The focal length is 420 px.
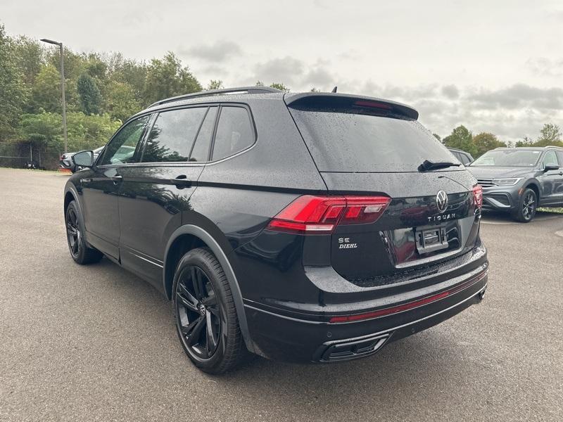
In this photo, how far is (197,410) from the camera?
2281mm

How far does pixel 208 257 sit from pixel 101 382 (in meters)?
0.99

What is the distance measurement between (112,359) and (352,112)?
88.4 inches

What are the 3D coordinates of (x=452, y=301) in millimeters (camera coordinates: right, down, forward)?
(1017, 539, 2479)

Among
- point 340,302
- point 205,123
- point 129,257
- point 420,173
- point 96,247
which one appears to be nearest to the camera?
point 340,302

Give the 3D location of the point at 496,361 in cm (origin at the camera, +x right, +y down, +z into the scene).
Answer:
(149, 104, 289)

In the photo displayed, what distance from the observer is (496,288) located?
4.48 meters

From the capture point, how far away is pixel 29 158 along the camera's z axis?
30219 mm

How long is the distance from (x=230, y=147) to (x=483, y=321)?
262 cm

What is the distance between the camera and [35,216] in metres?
8.18

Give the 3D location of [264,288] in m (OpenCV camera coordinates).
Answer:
(-0.09, 0.40, 2.15)

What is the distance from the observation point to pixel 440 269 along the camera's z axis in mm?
2447

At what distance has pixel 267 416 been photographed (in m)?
2.25

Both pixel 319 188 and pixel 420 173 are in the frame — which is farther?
pixel 420 173

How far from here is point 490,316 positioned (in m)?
3.69

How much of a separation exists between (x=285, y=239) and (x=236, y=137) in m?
0.87

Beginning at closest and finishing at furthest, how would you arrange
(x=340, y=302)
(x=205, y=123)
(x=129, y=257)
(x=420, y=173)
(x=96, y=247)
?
(x=340, y=302) → (x=420, y=173) → (x=205, y=123) → (x=129, y=257) → (x=96, y=247)

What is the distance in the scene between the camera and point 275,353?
2172mm

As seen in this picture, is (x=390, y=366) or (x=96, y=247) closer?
(x=390, y=366)

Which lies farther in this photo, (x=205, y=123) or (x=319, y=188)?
(x=205, y=123)

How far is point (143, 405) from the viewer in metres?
2.31

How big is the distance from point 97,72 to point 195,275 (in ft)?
225

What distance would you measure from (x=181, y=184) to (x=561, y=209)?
48.1 ft
